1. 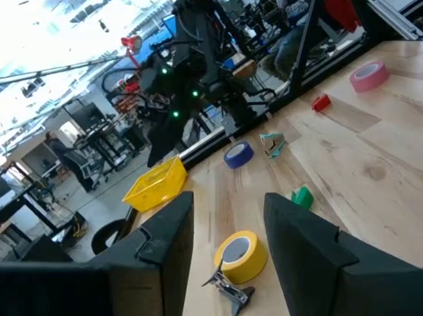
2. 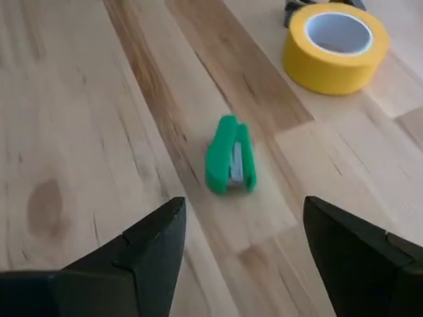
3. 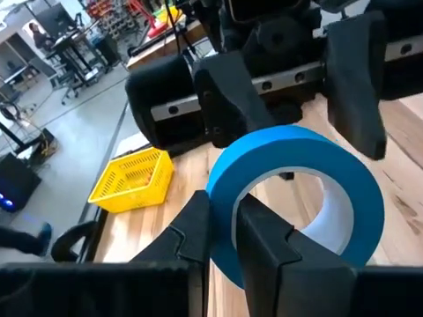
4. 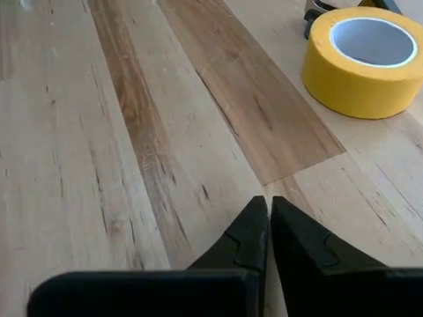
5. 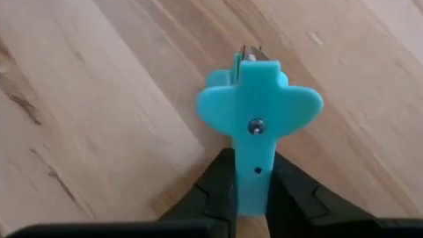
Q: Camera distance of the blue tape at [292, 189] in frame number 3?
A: 40 centimeters
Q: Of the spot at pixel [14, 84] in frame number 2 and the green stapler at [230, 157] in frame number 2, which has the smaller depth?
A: the green stapler at [230, 157] in frame number 2
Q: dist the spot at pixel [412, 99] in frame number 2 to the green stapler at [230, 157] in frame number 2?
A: 13 centimeters
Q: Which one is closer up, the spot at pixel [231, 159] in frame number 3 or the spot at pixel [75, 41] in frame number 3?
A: the spot at pixel [231, 159] in frame number 3
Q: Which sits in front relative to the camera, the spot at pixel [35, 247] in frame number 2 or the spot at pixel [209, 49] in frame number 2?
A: the spot at pixel [35, 247] in frame number 2
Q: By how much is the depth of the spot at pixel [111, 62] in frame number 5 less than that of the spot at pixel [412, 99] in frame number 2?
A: 5 centimeters
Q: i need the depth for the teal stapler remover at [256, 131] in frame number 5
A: 8 centimeters
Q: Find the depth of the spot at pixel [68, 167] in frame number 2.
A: 16 centimeters
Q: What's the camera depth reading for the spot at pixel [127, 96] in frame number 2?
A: 18 centimeters
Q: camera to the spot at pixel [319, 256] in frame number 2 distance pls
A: 9 centimeters
